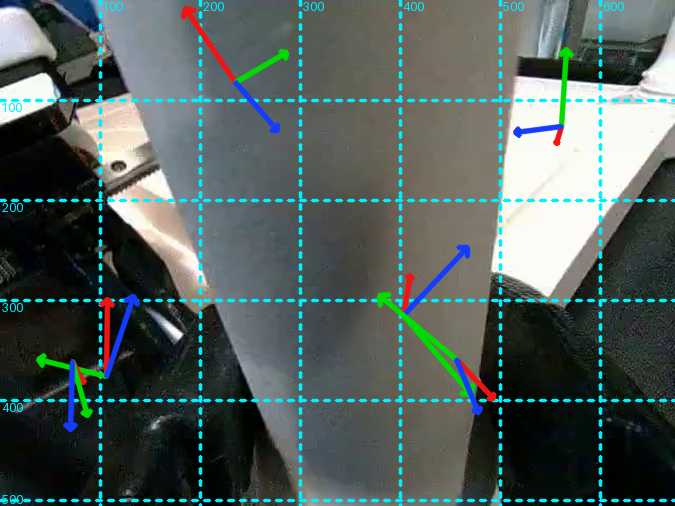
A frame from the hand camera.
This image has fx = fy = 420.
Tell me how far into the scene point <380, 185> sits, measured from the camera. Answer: approximately 1.8 inches
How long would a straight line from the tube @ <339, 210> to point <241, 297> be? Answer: approximately 0.8 inches
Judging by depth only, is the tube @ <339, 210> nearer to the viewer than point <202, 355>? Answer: yes
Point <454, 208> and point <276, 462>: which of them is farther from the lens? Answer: point <276, 462>
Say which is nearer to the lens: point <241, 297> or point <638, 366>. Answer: point <241, 297>
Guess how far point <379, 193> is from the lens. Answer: approximately 1.8 inches
